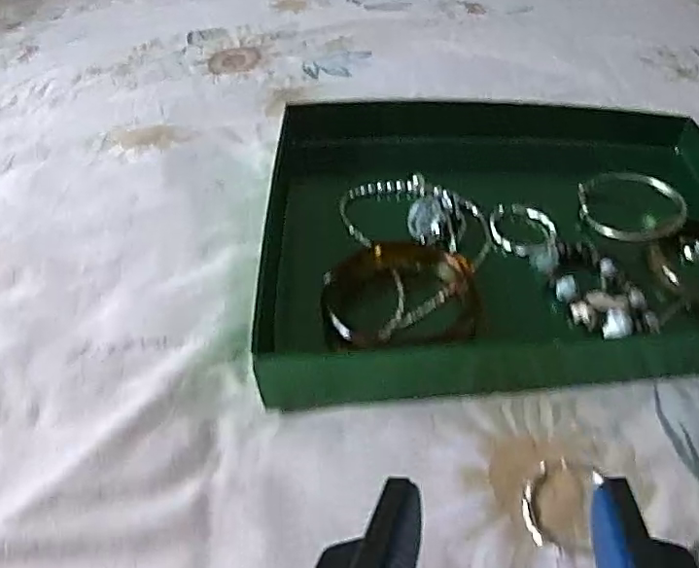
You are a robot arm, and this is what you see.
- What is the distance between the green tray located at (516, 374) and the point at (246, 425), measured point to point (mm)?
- 119 mm
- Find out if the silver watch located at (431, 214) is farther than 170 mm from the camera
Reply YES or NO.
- YES
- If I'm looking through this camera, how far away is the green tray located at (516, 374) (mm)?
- 245 mm
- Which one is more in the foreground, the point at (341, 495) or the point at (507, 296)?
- the point at (341, 495)
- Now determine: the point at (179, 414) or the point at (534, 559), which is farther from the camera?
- the point at (179, 414)
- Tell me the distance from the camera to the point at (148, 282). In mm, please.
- 318 mm
